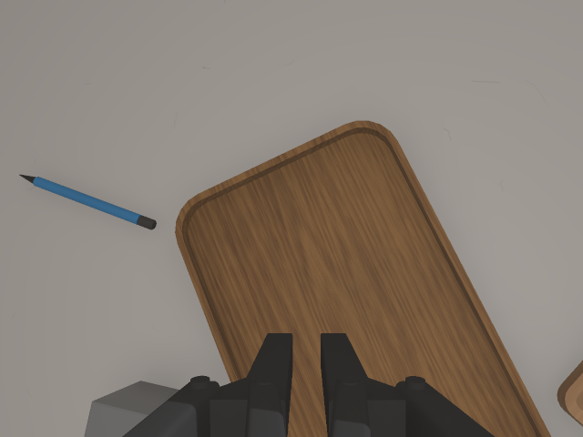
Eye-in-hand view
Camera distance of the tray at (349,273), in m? 0.317 m
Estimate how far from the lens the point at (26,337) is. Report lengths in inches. 13.7 in
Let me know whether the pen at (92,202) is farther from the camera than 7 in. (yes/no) yes
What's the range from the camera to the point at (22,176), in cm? 36.5 cm
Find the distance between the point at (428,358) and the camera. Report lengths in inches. 11.8 in
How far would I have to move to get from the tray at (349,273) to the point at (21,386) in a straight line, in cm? 26.6 cm
